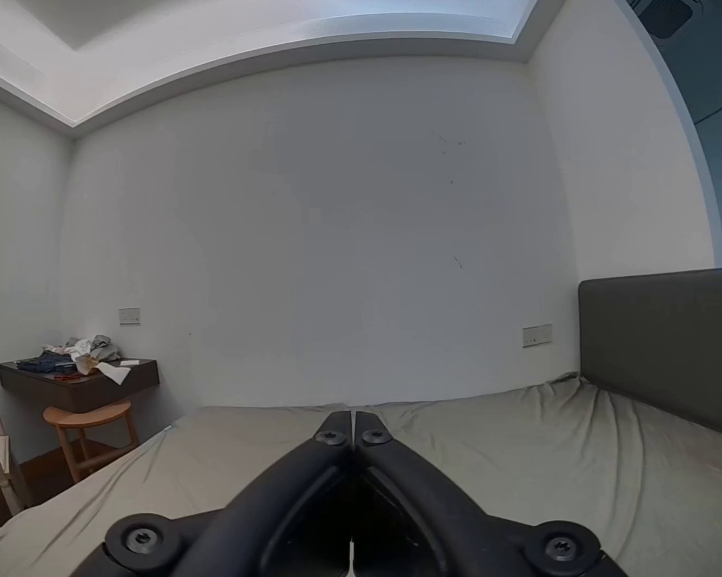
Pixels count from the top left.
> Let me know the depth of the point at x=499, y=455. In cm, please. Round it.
82cm
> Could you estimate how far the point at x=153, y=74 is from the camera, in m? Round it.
1.43m
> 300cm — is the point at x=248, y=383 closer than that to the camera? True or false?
true
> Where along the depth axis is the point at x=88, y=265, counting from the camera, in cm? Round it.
148cm
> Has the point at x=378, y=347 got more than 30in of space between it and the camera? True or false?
true
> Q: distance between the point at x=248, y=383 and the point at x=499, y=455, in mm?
1169mm
